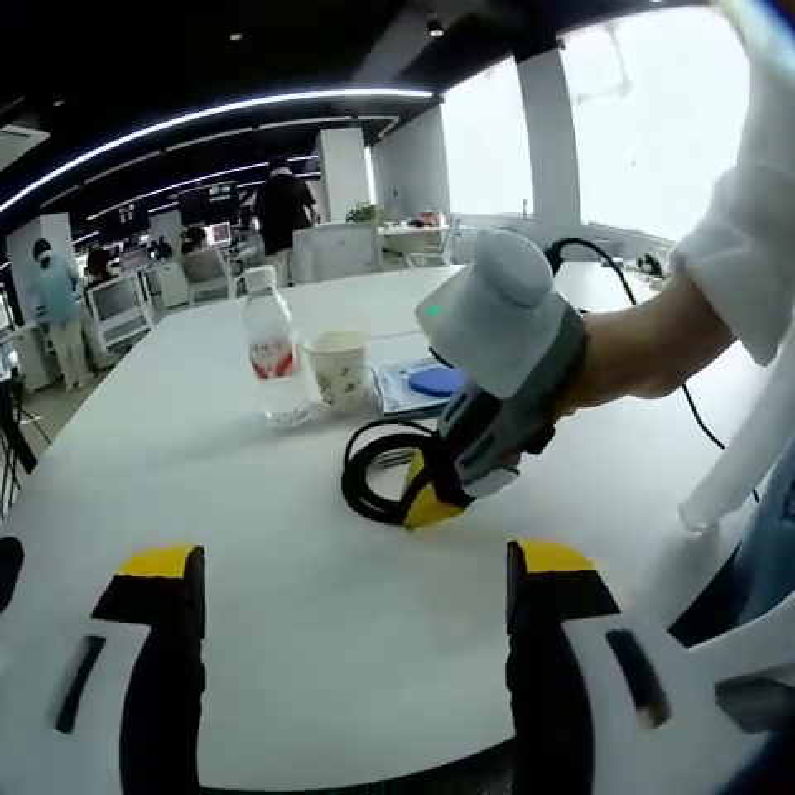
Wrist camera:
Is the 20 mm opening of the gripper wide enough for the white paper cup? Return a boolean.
False

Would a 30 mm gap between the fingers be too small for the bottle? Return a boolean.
True

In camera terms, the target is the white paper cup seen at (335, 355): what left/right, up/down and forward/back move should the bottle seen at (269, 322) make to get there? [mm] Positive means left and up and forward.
(-66, -32, +22)

